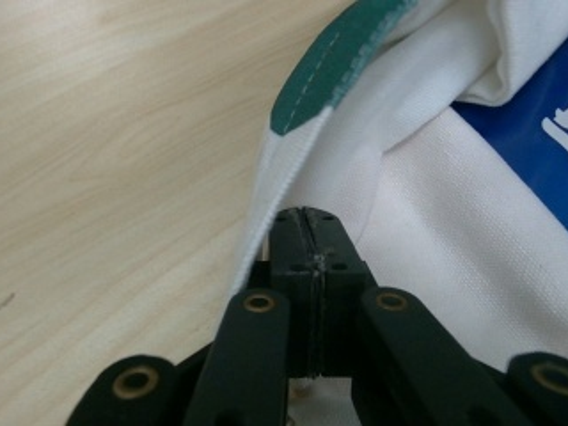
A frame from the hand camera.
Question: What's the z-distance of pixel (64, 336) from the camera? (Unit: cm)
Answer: approx. 16.8 centimetres

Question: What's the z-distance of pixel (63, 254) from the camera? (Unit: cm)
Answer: approx. 17.9 centimetres

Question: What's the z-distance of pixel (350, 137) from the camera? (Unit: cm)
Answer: approx. 17.3 centimetres

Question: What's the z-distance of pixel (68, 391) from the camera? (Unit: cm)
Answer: approx. 16.1 centimetres

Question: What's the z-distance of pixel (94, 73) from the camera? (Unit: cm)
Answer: approx. 21.0 centimetres

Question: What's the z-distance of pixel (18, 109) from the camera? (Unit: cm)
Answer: approx. 20.1 centimetres

